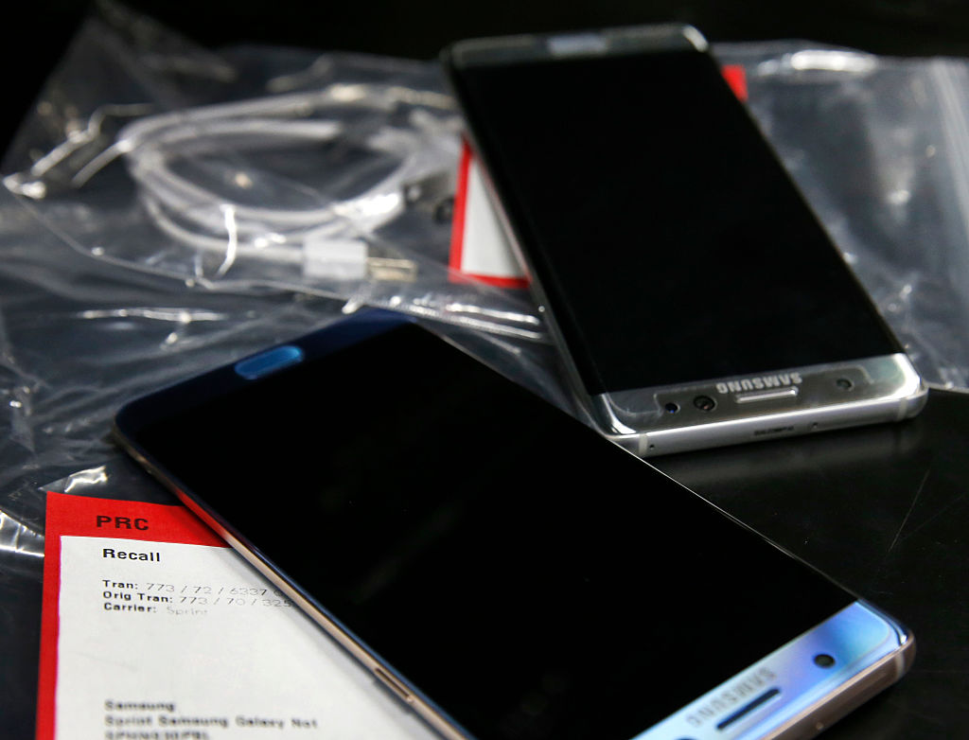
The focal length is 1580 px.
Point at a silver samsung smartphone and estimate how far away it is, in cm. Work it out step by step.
Pixel: (672, 243)
Edges: (497, 38), (822, 429)
Apparent size = sqrt((822 - 497)**2 + (429 - 38)**2) = 508 px
Actual size ~ 12.9 cm
Distance = focal length * actual size / apparent size = 1580 * 12.9 / 508 = 40.1 cm
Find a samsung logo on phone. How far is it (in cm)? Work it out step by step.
Pixel: (731, 696)
Edges: (688, 722), (773, 672)
Apparent size = sqrt((773 - 688)**2 + (722 - 672)**2) = 99 px
Actual size ~ 1.9 cm
Distance = focal length * actual size / apparent size = 1580 * 1.9 / 99 = 30.3 cm
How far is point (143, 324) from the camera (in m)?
0.412
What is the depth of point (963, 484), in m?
0.363
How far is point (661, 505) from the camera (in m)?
0.337
